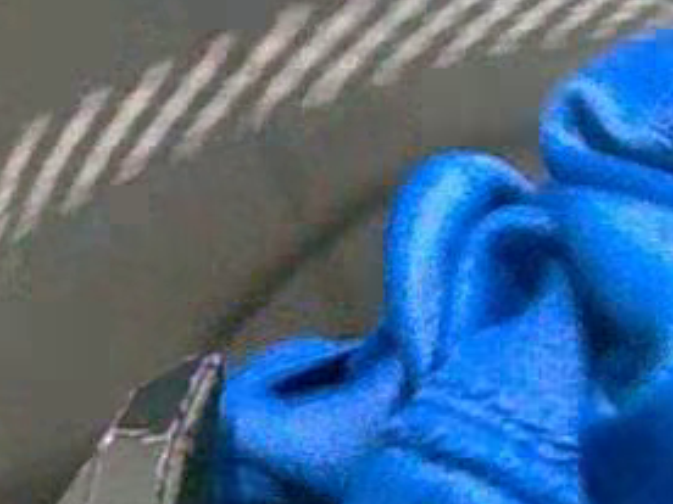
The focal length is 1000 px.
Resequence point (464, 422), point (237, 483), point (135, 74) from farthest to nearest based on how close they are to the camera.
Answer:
1. point (135, 74)
2. point (237, 483)
3. point (464, 422)

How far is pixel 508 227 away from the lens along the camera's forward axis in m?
0.102

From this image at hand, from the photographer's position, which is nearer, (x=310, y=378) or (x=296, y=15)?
(x=310, y=378)

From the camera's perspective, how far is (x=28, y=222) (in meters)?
0.281

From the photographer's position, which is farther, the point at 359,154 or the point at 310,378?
the point at 359,154

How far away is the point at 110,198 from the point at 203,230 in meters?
0.029

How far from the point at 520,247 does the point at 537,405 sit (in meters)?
0.022

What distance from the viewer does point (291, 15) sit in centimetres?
29.1

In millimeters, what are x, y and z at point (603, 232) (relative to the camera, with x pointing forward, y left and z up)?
(87, -23, 2)

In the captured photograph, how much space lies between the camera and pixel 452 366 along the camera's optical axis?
0.092 metres

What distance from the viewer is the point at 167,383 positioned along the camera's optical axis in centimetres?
8.9

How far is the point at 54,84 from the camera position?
0.898 ft

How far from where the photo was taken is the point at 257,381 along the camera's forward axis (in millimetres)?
120

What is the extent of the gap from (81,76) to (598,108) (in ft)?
0.671

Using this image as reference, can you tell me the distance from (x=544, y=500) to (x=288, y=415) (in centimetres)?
3.8

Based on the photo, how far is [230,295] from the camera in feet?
0.997

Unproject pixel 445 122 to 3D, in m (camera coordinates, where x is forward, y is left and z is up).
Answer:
(0.316, -0.034, 0.041)

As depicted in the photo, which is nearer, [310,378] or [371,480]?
[371,480]

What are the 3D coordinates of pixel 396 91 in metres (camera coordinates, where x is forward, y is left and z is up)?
(0.307, -0.018, 0.049)

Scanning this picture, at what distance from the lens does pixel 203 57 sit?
0.286 metres

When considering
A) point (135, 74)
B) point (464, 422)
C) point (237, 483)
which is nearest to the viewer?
point (464, 422)

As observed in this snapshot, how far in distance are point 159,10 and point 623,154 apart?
206mm
